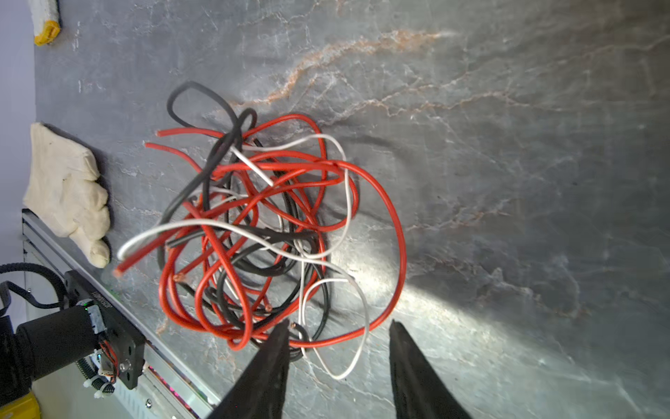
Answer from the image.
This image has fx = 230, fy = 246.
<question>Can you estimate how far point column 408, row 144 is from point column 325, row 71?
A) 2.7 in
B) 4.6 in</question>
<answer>A</answer>
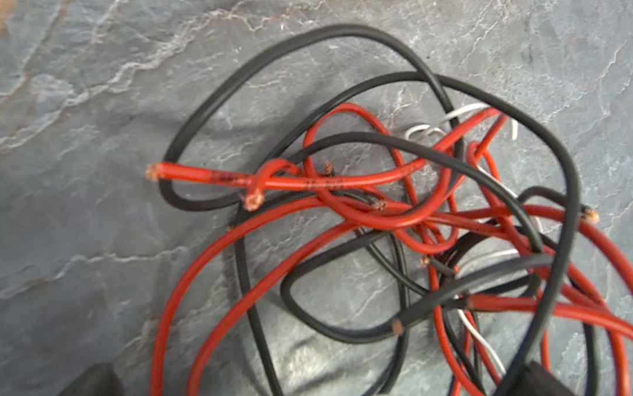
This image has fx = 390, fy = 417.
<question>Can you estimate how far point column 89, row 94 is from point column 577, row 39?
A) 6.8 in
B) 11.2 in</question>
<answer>B</answer>
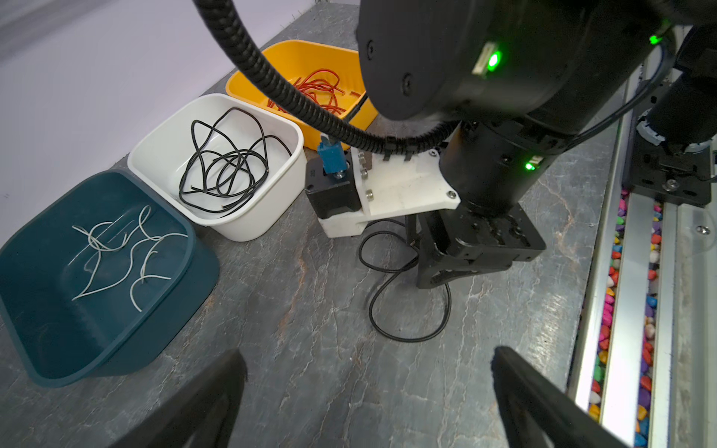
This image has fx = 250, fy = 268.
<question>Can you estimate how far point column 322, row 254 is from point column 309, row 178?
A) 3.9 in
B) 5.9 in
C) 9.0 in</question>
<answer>B</answer>
